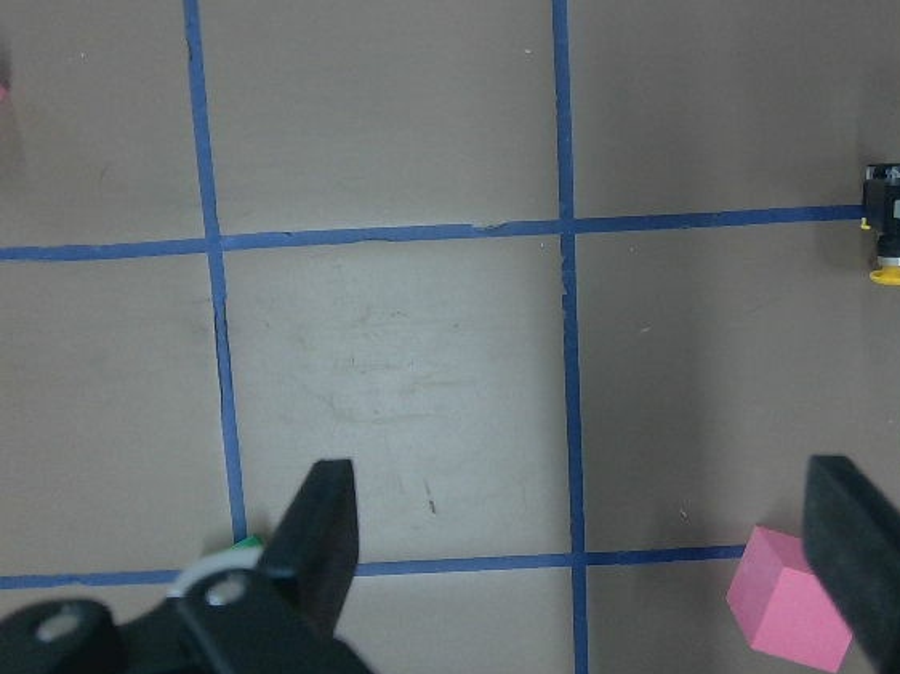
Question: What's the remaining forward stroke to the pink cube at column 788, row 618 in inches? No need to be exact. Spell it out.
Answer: Eleven inches.

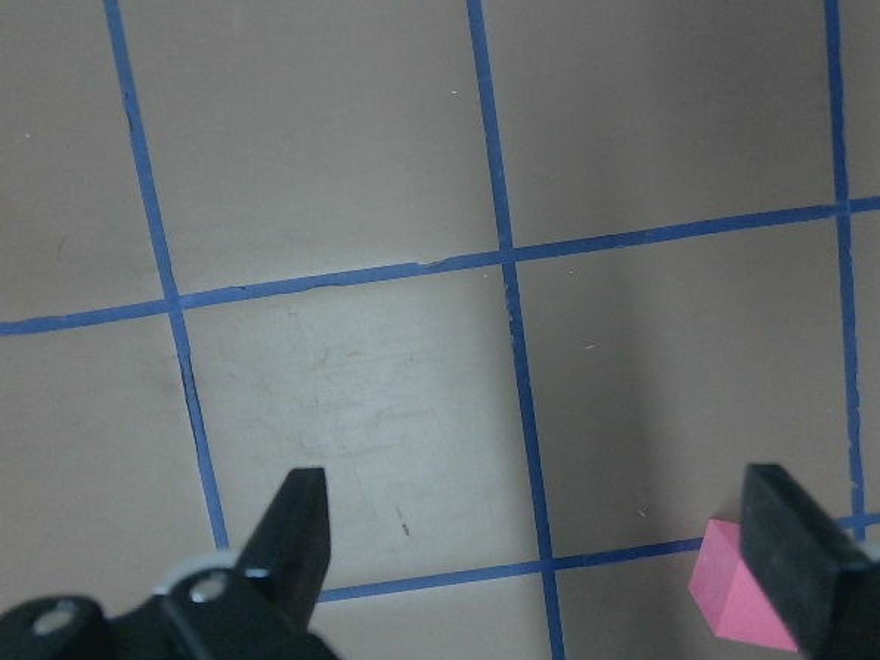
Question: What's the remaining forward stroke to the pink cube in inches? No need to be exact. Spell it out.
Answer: Eleven inches.

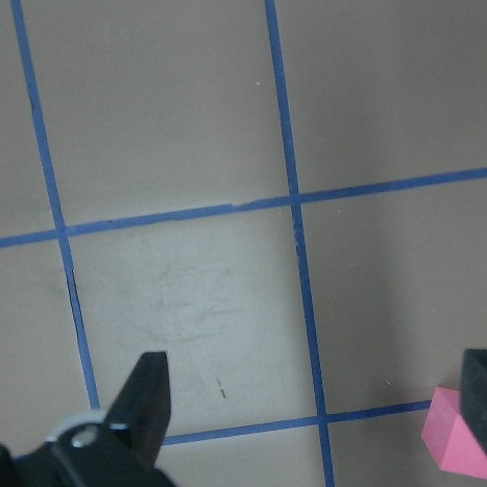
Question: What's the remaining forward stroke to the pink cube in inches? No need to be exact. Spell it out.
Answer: Eleven inches.

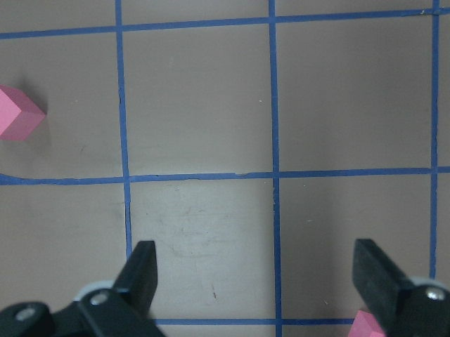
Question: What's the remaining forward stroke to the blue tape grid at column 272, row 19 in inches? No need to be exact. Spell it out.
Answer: Fifteen inches.

